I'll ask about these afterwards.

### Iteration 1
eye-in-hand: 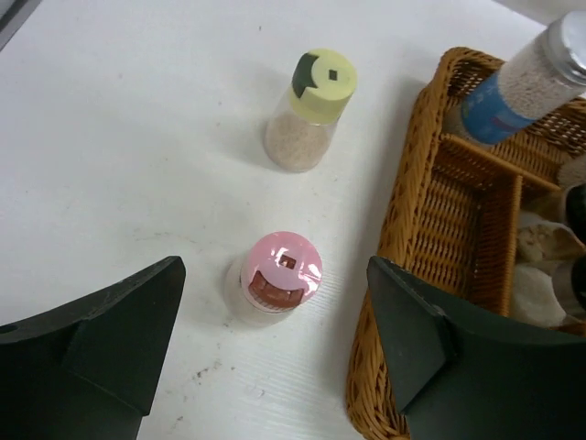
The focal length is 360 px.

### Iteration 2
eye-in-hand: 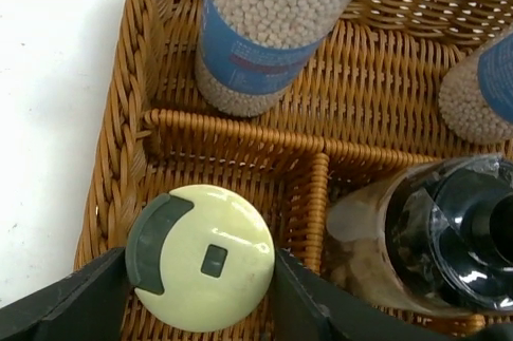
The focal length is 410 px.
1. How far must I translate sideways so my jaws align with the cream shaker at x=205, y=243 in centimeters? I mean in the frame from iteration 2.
0.3 cm to the right or so.
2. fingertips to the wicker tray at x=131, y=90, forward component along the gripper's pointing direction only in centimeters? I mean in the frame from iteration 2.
Close to 8.7 cm.
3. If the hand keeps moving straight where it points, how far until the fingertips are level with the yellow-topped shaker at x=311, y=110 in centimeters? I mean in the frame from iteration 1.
Around 15.7 cm to go.
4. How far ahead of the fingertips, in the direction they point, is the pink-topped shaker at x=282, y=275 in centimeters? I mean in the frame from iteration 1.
2.9 cm forward.
